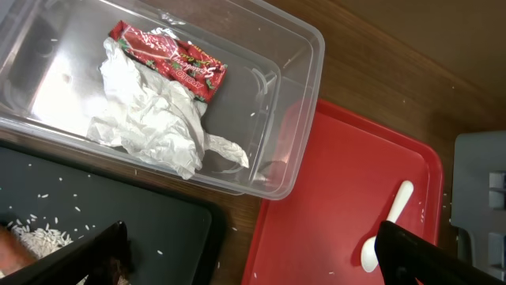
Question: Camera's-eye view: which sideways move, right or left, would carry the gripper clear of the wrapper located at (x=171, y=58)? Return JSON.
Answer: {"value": "right"}

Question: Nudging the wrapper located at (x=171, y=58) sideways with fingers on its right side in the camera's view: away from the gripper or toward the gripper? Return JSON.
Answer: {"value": "away from the gripper"}

